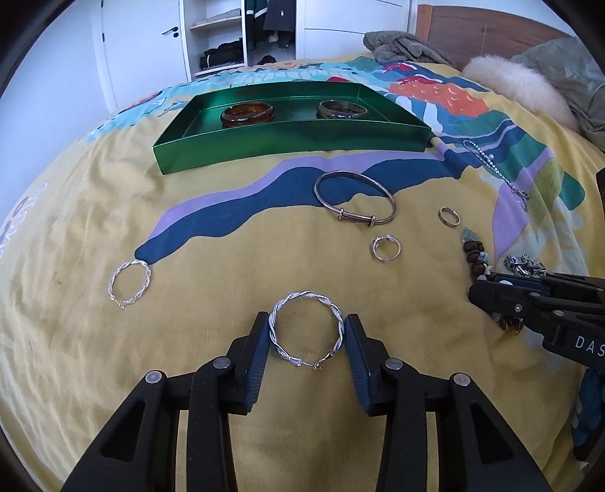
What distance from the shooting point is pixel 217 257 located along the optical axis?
14.1 centimetres

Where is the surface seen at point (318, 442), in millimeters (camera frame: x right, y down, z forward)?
(5, 85, 83)

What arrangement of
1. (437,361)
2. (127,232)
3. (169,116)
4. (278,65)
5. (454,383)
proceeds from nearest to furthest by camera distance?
(454,383) → (437,361) → (127,232) → (169,116) → (278,65)

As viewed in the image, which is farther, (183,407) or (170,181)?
(170,181)

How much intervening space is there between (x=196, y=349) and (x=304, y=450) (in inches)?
2.98

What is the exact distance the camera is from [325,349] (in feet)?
0.365

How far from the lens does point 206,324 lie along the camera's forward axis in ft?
0.383

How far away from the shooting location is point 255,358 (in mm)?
85

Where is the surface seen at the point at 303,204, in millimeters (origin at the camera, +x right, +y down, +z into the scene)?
(-3, -39, 165)

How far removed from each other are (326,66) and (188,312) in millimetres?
928

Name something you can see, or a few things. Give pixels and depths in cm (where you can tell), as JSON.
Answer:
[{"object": "twisted silver hoop", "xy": [306, 331]}, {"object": "bedspread", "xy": [212, 273], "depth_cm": 13.5}, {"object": "thin bangle", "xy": [356, 199]}, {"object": "green tray", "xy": [295, 142], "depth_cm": 20.5}]

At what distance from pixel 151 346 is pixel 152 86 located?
243.0 cm

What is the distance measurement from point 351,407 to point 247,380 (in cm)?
5.4

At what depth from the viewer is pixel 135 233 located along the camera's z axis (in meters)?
0.155

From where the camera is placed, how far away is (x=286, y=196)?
0.556ft

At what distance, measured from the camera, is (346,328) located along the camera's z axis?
11.2 cm

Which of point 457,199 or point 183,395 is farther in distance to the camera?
point 457,199

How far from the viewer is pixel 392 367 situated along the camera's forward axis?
74 millimetres
